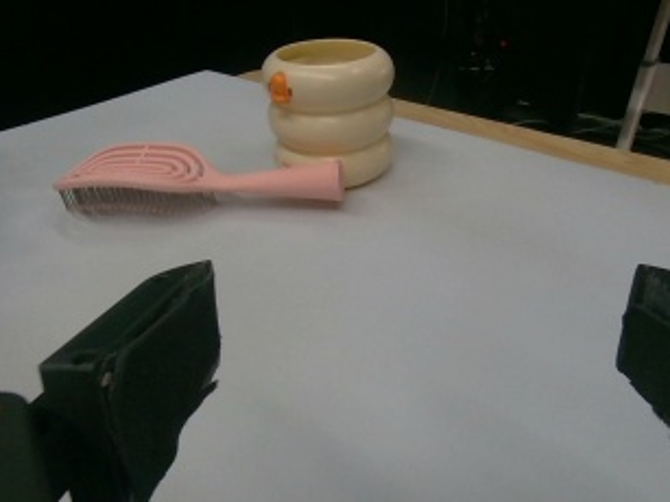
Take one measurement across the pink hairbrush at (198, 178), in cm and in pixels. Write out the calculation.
True size ≈ 21.0 cm
Endpoints: (60, 178), (341, 178)
Apparent size = 341 − 60 = 281 px
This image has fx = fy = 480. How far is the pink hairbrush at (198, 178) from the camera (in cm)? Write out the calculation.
Distance from the camera = focal length × true size / apparent size = 480 × 21.0 / 281 = 35.9 cm
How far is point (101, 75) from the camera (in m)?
1.16
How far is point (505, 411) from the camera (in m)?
0.22
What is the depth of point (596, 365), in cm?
23.7
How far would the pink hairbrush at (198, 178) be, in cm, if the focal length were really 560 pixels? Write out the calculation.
Distance from the camera = focal length × true size / apparent size = 560 × 21.0 / 281 = 41.9 cm
